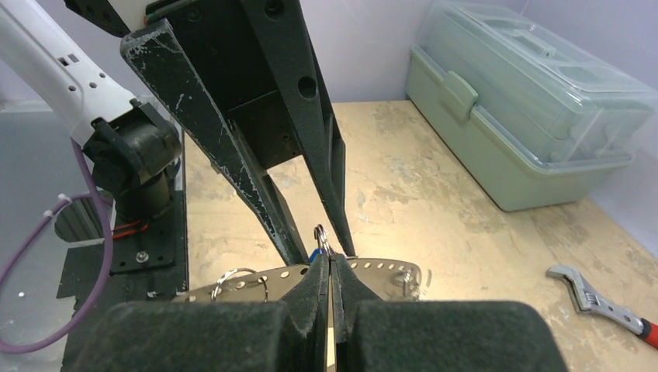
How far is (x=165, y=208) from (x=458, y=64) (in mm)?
554

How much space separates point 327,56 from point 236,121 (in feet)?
1.97

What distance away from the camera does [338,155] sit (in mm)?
198

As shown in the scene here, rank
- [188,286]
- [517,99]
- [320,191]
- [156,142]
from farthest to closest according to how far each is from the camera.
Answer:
[517,99]
[188,286]
[156,142]
[320,191]

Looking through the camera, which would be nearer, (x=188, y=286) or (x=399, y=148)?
(x=188, y=286)

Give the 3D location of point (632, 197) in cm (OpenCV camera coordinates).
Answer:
(53.1, 1.2, 59.3)

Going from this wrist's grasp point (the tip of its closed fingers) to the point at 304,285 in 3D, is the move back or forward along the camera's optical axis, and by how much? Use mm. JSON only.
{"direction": "back", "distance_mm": 47}

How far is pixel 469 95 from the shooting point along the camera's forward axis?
57.1 centimetres

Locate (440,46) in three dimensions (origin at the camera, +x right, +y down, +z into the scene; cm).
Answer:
(21.1, -29.0, 67.2)

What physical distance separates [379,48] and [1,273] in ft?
2.32

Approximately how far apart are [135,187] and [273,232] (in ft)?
0.98

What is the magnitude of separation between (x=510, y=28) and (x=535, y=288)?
46.4 cm

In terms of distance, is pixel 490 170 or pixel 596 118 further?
pixel 490 170

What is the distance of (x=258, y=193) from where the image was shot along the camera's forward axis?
15.2 cm

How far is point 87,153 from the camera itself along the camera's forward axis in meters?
0.36

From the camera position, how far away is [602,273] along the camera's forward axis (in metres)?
0.50

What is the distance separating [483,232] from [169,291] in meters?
0.45

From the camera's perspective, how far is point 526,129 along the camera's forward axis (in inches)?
19.58

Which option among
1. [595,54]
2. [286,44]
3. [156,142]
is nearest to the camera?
[286,44]

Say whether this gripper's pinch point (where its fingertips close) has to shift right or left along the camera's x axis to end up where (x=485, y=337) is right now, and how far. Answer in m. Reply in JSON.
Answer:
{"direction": "right", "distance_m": 0.016}

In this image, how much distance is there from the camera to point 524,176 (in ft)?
1.64

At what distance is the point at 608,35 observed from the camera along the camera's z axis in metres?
0.61

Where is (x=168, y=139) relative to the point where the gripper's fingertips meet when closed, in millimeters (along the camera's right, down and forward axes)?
(-187, -85, 232)

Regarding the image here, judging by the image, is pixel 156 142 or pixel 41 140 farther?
pixel 41 140

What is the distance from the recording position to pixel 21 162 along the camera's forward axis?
48.0cm

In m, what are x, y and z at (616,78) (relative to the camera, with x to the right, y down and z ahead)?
(0.419, -0.167, 0.496)

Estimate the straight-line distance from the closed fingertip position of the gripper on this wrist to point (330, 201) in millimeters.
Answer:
22
